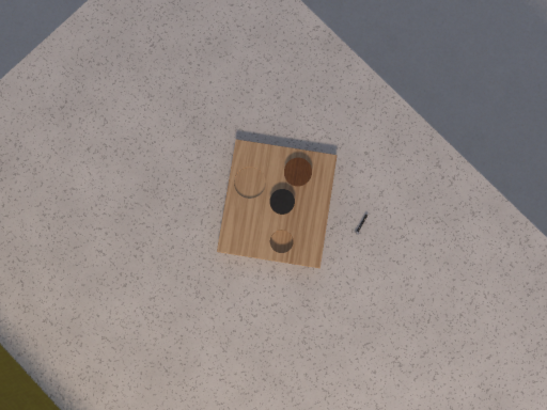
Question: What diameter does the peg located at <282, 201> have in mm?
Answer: 32 millimeters.

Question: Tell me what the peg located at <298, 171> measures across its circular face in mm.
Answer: 36 millimeters.

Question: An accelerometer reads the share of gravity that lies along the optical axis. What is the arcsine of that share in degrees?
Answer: 83°.

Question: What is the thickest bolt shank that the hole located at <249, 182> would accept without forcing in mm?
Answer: 41 millimeters.

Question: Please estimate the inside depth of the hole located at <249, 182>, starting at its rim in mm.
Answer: 3 millimeters.

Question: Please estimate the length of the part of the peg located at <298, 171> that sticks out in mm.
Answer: 9 millimeters.

